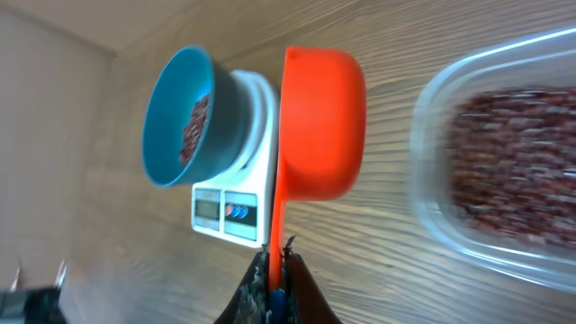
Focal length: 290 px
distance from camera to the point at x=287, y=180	99 millimetres
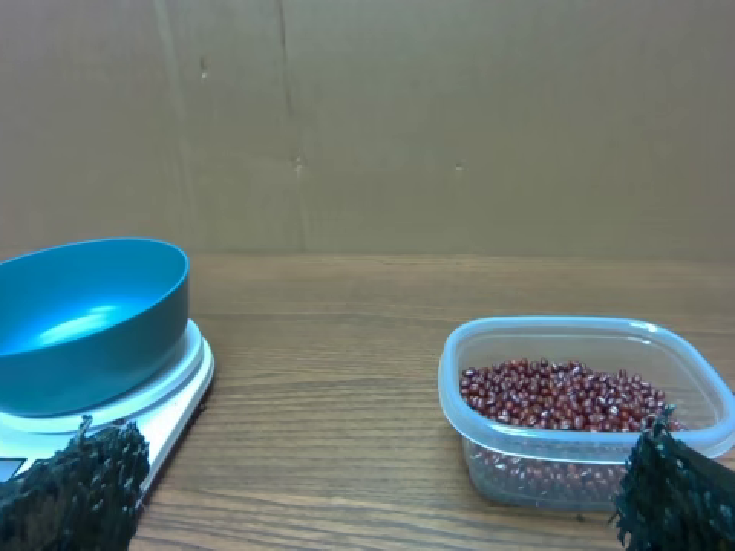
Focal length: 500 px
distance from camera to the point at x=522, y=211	592 millimetres
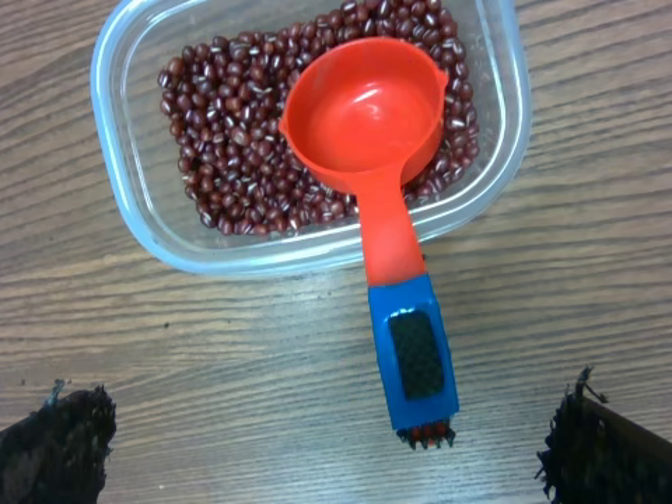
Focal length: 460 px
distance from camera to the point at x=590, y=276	222 millimetres
